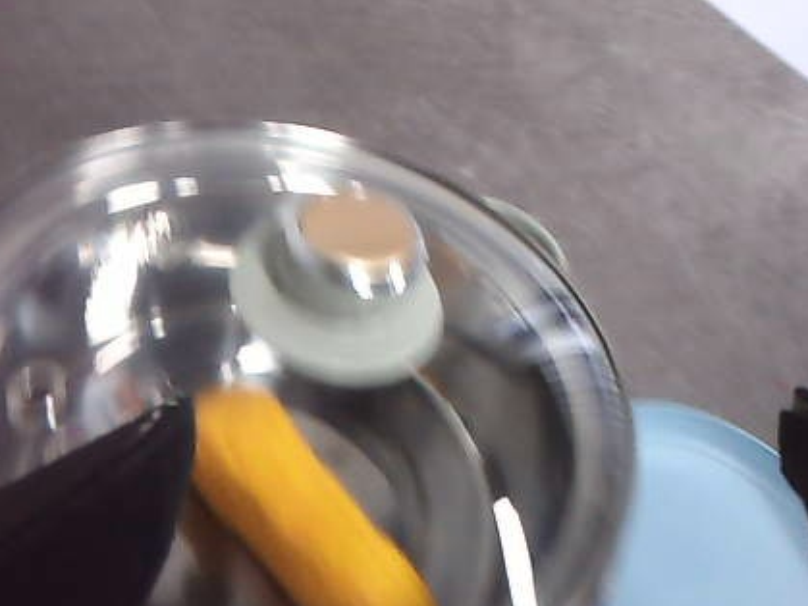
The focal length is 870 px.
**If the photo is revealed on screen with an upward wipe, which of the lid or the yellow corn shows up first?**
the yellow corn

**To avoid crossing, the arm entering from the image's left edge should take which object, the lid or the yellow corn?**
the lid

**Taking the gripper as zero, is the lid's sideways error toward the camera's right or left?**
left

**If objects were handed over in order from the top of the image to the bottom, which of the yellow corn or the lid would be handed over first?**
the lid

